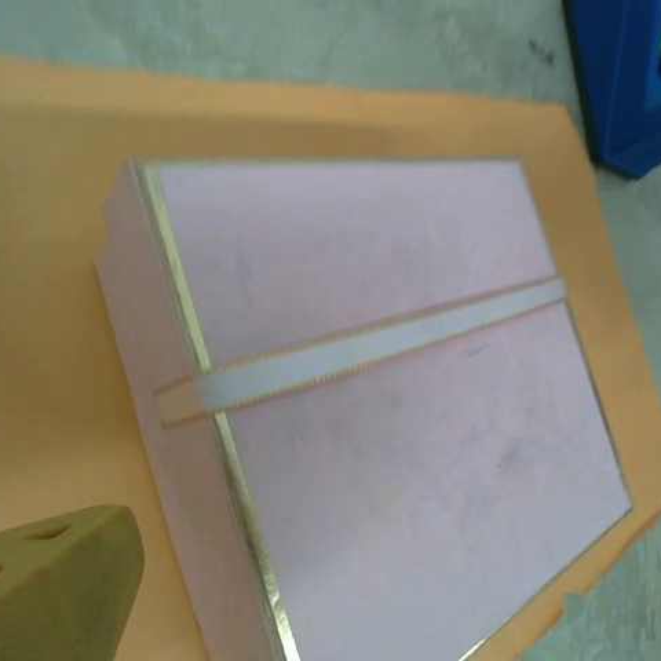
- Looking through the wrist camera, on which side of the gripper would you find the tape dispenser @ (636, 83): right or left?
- Right
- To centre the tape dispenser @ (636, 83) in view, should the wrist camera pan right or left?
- Right
